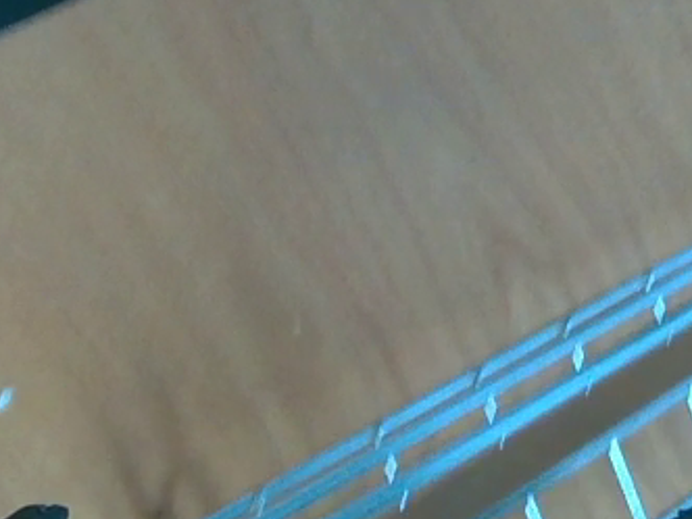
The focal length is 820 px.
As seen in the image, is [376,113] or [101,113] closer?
[101,113]

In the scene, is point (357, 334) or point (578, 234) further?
point (578, 234)

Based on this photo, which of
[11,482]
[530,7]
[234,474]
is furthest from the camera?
[530,7]

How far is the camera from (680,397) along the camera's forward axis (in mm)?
247

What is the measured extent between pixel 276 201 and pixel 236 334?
0.034m

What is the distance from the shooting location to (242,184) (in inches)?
7.90

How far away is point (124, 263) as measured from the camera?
0.620 ft

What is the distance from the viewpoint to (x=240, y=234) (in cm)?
20.0

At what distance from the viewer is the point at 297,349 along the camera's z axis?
0.206 meters

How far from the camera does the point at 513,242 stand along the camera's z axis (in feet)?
0.764

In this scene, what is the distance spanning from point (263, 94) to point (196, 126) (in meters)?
0.019

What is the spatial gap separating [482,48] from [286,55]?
59 mm

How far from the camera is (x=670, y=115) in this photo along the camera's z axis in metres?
0.258

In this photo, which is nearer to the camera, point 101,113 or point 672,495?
point 101,113

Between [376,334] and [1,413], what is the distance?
0.092 meters

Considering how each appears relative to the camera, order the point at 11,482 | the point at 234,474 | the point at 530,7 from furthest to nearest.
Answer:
1. the point at 530,7
2. the point at 234,474
3. the point at 11,482

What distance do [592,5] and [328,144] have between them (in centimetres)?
10.0

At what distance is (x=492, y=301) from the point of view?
0.753 feet

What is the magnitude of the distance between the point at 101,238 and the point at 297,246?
0.048 m

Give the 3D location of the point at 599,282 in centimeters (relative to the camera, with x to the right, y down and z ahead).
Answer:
(7.7, 0.7, 24.5)

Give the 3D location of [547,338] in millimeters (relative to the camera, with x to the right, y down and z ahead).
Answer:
(59, 23, 236)

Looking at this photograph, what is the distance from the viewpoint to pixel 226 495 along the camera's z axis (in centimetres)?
19.7

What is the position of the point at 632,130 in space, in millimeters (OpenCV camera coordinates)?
(89, -40, 252)
